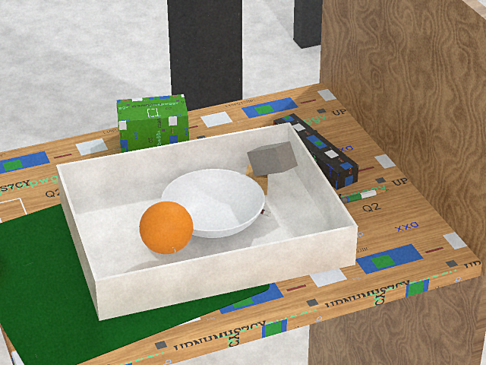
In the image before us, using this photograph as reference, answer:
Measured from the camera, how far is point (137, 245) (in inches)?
70.89

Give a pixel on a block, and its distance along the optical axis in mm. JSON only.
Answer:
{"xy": [272, 159], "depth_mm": 1836}

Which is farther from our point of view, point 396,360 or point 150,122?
point 396,360

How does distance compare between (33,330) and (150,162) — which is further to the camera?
(150,162)

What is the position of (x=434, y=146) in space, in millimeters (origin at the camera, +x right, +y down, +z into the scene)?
(305, -57, 1831)

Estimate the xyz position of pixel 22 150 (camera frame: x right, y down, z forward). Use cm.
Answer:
(-38.8, -5.5, 202.1)

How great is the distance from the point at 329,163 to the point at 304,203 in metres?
0.09

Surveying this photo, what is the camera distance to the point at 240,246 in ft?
5.89

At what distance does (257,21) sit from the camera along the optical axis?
405.2 cm

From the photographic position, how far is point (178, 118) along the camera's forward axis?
77.87 inches

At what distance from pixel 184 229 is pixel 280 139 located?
32.9 cm

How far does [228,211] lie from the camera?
1864 millimetres

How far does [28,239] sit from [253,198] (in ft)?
1.19

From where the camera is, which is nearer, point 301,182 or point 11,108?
point 301,182

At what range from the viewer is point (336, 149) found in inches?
77.08

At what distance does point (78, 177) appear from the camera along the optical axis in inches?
73.81

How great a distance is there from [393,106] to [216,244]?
0.40 metres

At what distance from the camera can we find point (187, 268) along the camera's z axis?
166.1 centimetres
